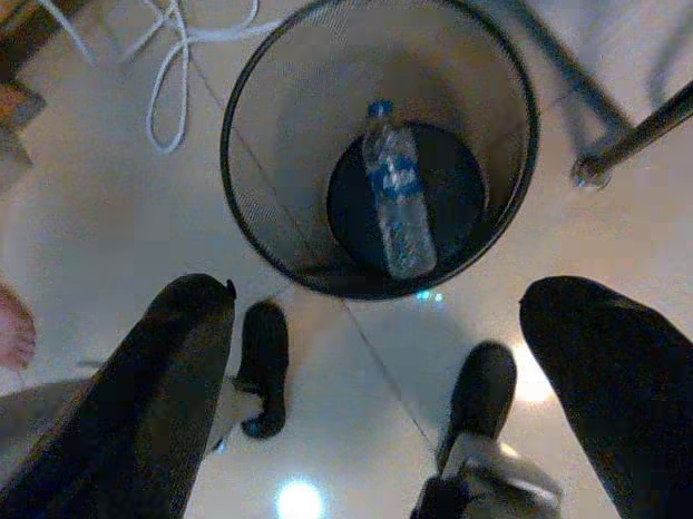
camera-to-plastic bottle at [398, 202] distance (centimeters) = 50
the plastic bottle at [398, 202] ↔ pixel [677, 26] distance (centimeters) = 32
camera-to-pixel [409, 325] distance (centimeters) = 58
